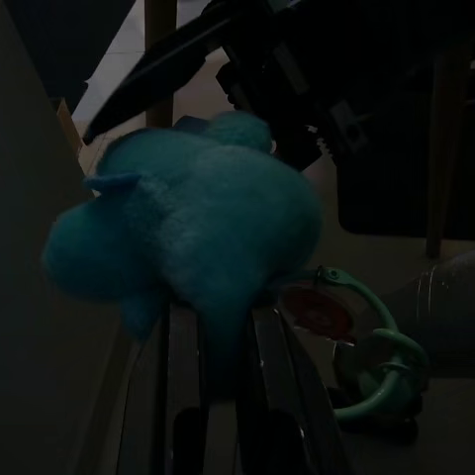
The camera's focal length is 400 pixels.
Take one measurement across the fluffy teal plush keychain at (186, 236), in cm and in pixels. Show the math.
Actual span ~ 7.3 cm
Opposite edges: (126, 327), (262, 122)
Span in pixels = sqrt((262 - 126)**2 + (327 - 122)**2) = 246 px
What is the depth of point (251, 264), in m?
0.090
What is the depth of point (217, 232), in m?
0.089
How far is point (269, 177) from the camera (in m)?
0.098
